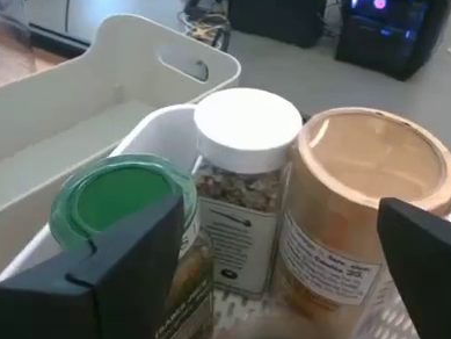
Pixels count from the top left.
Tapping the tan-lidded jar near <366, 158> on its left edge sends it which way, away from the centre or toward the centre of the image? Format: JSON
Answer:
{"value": "away from the centre"}
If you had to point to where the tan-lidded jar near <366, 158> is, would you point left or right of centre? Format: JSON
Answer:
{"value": "right"}
